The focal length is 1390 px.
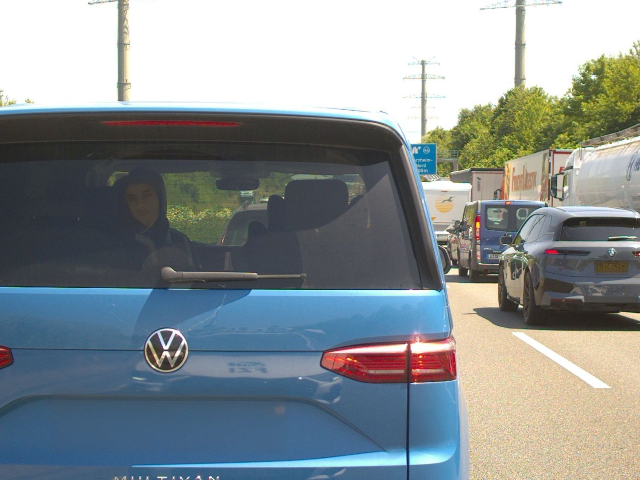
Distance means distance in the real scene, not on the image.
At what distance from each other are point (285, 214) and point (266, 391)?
1.74 ft

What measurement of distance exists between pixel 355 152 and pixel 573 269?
14811mm

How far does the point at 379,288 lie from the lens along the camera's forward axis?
4.25 metres

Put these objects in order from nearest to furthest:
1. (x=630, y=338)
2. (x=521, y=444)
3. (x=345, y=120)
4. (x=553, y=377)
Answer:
(x=345, y=120) < (x=521, y=444) < (x=553, y=377) < (x=630, y=338)

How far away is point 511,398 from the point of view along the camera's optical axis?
11.6 meters

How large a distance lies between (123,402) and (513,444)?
551cm

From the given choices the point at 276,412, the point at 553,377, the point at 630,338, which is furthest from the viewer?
the point at 630,338

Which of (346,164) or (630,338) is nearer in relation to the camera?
(346,164)

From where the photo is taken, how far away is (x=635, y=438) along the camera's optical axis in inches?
379

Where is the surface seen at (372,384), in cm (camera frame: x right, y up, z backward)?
(16, -43, -416)

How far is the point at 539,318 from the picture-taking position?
19489mm

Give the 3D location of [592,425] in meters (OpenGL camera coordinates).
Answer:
(2.02, -1.36, -10.26)

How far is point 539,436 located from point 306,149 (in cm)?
591

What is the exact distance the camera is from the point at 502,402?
447 inches

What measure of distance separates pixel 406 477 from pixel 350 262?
2.16 feet

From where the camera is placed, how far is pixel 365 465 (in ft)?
13.5

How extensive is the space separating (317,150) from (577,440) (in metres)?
5.86

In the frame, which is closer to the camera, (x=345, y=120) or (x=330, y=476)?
(x=330, y=476)

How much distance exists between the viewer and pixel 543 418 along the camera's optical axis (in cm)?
1046

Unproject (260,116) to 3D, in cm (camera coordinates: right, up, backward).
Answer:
(-19, 40, -447)

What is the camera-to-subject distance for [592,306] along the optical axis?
1856cm

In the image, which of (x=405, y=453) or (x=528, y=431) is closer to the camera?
(x=405, y=453)

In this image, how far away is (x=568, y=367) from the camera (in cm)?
1401
